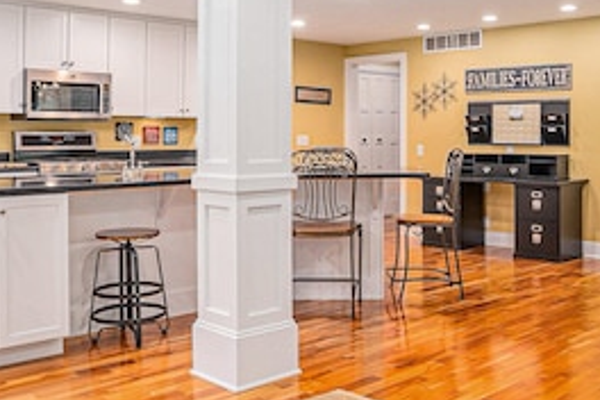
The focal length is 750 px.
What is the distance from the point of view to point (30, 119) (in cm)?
681

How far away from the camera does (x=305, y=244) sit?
5.17 meters

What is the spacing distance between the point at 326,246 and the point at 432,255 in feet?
7.40

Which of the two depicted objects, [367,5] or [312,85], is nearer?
[367,5]

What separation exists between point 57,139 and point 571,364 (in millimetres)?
4958

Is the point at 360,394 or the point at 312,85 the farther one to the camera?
the point at 312,85

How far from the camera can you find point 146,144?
7.65 metres

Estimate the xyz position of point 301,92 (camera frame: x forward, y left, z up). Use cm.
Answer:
(878, -3, 128)

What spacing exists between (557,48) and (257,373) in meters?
5.15

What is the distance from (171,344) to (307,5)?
3496mm

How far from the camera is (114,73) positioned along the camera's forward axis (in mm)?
7135

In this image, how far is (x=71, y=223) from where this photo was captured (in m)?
4.31

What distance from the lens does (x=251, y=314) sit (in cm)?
356

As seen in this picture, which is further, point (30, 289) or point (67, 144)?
point (67, 144)

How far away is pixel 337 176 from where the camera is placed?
4727 millimetres

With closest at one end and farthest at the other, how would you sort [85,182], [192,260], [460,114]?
[85,182], [192,260], [460,114]

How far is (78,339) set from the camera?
14.4 feet

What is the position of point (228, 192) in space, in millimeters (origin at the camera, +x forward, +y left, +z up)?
(3501, 322, 43)

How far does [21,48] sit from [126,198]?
274 centimetres

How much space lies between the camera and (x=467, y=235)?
7597 mm

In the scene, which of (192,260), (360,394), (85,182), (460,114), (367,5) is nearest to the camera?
(360,394)

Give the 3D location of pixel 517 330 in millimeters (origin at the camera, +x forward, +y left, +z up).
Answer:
(4438, -1299, -772)

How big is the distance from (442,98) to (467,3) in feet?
6.91
